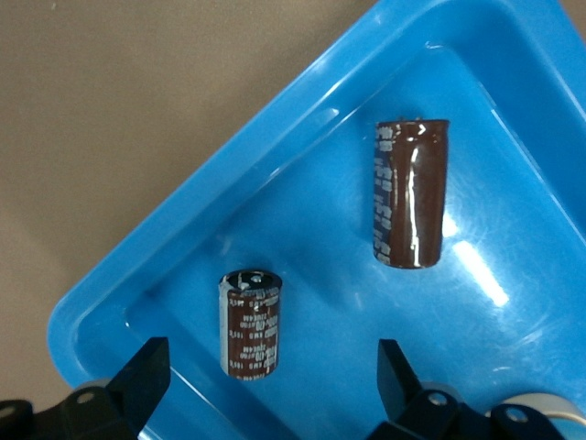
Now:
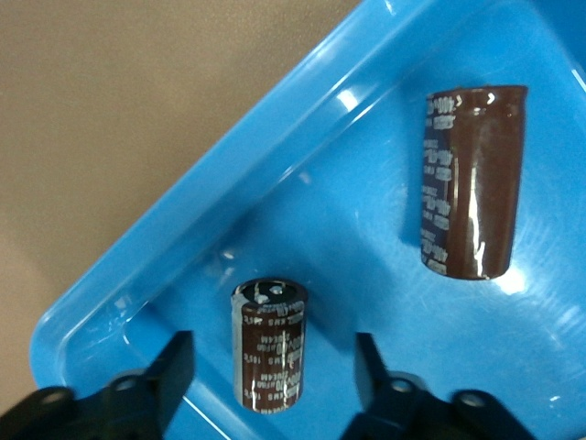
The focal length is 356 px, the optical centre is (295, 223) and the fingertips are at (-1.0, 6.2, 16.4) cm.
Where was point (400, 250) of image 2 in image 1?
[358, 245]
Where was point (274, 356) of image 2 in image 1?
[254, 332]
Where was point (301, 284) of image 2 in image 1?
[277, 273]
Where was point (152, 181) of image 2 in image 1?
[152, 187]
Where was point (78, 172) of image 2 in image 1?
[86, 180]
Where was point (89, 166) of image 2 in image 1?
[96, 174]
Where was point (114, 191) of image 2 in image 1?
[118, 196]
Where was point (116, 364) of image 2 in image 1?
[118, 343]
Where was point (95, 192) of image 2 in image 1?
[101, 197]
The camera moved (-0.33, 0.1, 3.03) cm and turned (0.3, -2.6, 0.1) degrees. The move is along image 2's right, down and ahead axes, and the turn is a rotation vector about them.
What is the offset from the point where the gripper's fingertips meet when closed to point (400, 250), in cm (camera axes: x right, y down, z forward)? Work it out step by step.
Same point in image 1: (358, 245)
Lens distortion: small
With the camera's turn undone = (358, 245) rotated by (-0.3, 2.6, -0.1) degrees = (375, 247)
Shift in x = 375 - 400 = -25 px
Pixels from centre = 375 - 295 = 80 px
Depth = (focal length * move right - pixels from centre * move ahead) / shift = (356 * (-0.33) - 80 * 3.03) / (-25) = (-117.48 - 242.4) / (-25) = -359.88 / (-25) = 14.4 cm
Right of the camera = (x - centre x) * depth / focal length = (400 - 295) * 14.4 / 356 = 4.2 cm
Down from the camera = (y - centre y) * depth / focal length = (250 - 223) * 14.4 / 356 = 1.1 cm
From the fingertips = (right, down, depth) - fingertips = (4.2, 1.1, 14.4) - (-1.0, 6.2, 16.4) = (5.2, -5.1, -2.0) cm
Would the fingertips close on that exact spot? no
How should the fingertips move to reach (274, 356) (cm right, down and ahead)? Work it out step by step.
Same point in image 1: (254, 332)
Lens distortion: small
With the camera's turn undone = (254, 332) rotated by (-0.3, 2.6, -0.1) degrees = (270, 334)
Shift in y = 334 - 356 = -22 px
Pixels from centre = 334 - 223 = 111 px
Depth = (focal length * move down - pixels from centre * move ahead) / shift = (356 * 0.1 - 111 * 3.03) / (-22) = (35.6 - 336.33) / (-22) = -300.73 / (-22) = 13.7 cm
Right of the camera = (x - centre x) * depth / focal length = (274 - 295) * 13.7 / 356 = -0.8 cm
Down from the camera = (y - centre y) * depth / focal length = (356 - 223) * 13.7 / 356 = 5.1 cm
From the fingertips = (right, down, depth) - fingertips = (-0.8, 5.1, 13.7) - (-1.0, 6.2, 16.4) = (0.2, -1.1, -2.7) cm
Would the fingertips close on that exact spot? maybe
